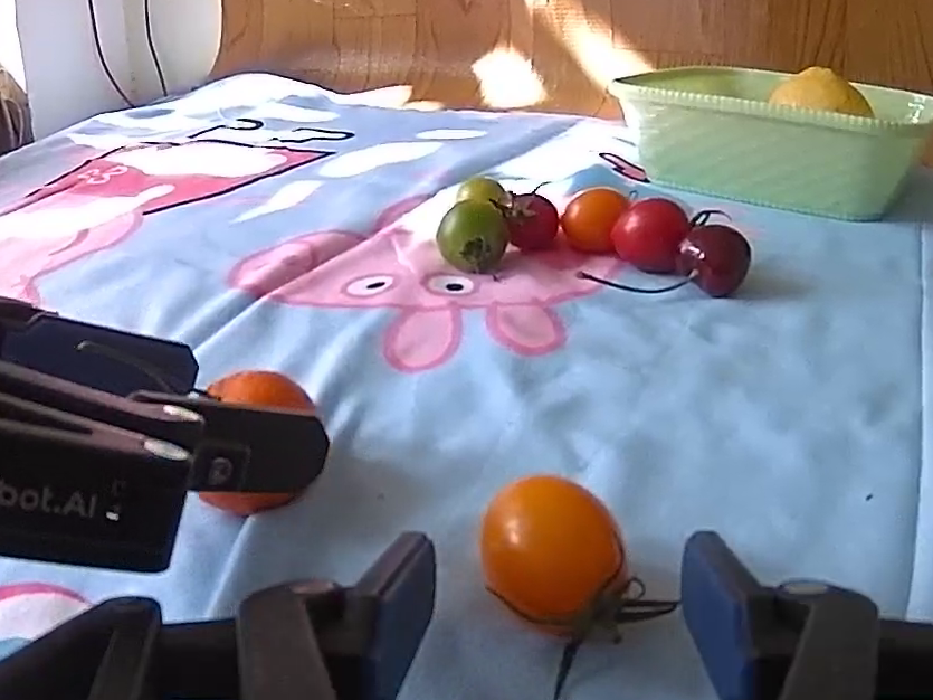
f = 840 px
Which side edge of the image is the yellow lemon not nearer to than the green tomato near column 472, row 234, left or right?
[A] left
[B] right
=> A
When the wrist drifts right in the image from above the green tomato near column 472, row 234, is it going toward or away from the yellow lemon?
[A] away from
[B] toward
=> B
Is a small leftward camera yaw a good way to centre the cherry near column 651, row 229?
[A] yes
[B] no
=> B
